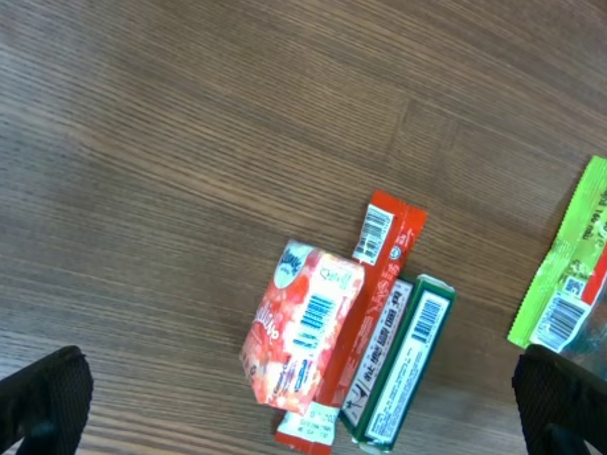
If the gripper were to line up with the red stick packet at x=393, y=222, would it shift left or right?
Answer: right
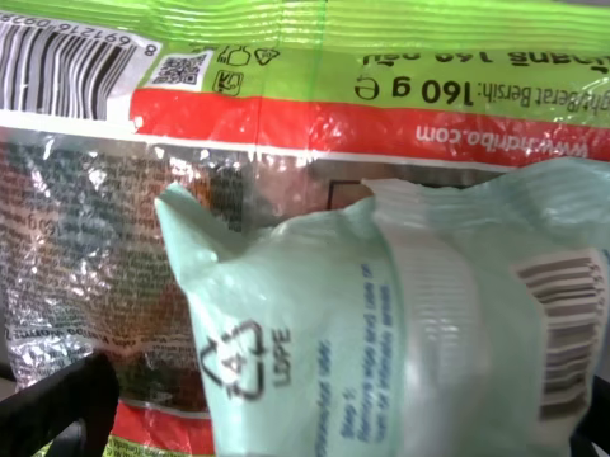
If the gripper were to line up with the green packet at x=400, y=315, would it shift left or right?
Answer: right
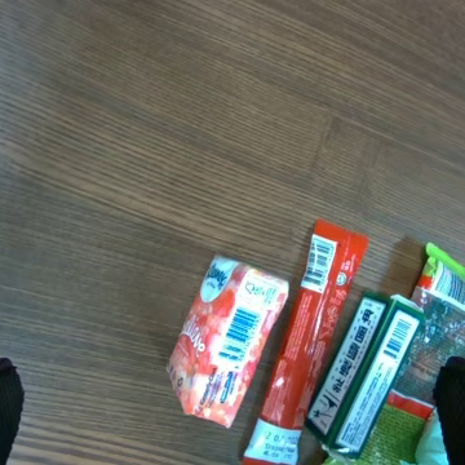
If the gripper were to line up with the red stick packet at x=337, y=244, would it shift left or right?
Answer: right
